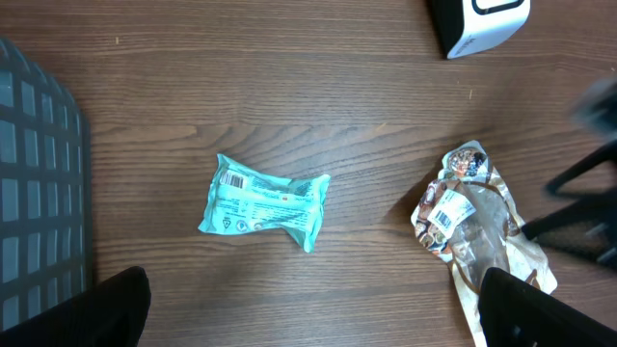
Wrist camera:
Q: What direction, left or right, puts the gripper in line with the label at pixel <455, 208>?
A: Right
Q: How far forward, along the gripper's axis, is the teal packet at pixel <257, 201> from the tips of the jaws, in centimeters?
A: 21.0 centimeters
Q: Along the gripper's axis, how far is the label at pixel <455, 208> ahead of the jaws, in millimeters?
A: 227 millimeters
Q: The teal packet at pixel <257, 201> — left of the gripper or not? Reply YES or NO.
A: YES
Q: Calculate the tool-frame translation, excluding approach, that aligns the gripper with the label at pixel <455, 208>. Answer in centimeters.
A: Right 16.3 centimeters, down 11.6 centimeters
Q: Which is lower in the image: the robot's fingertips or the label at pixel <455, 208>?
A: The robot's fingertips
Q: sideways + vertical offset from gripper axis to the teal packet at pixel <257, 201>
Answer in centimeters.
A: Left 5.4 centimeters, down 9.7 centimeters
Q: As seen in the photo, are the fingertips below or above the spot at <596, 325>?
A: Above
